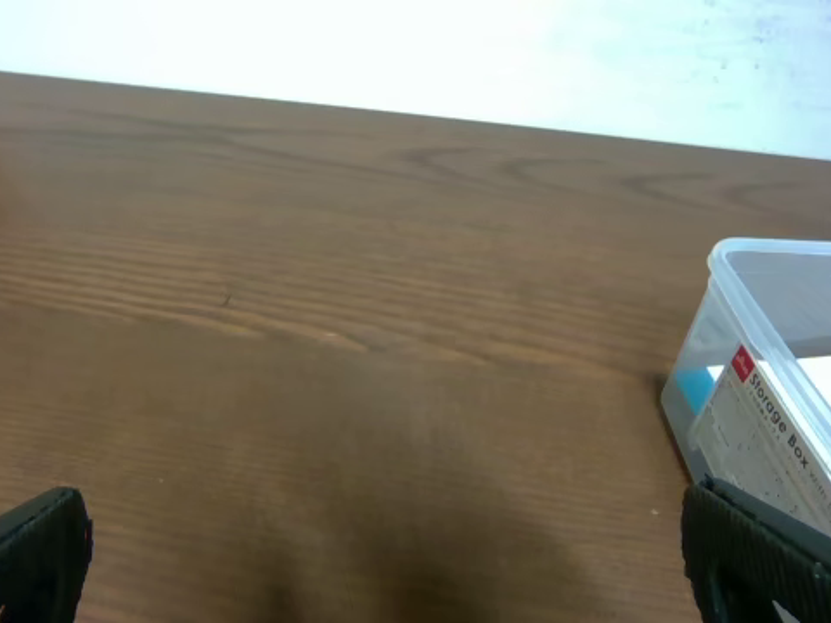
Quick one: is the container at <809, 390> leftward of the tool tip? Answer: No.
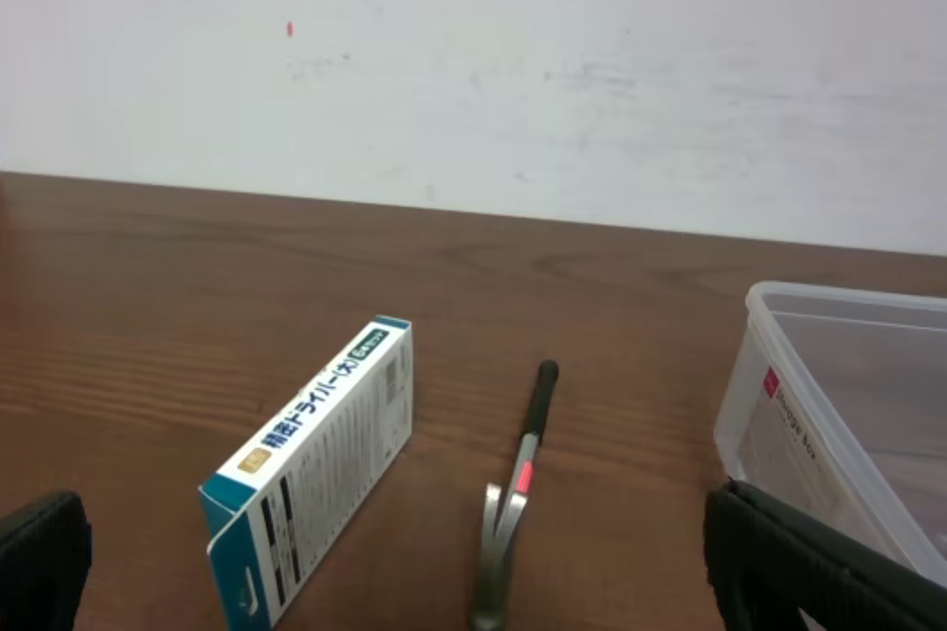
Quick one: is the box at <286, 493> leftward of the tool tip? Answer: Yes.
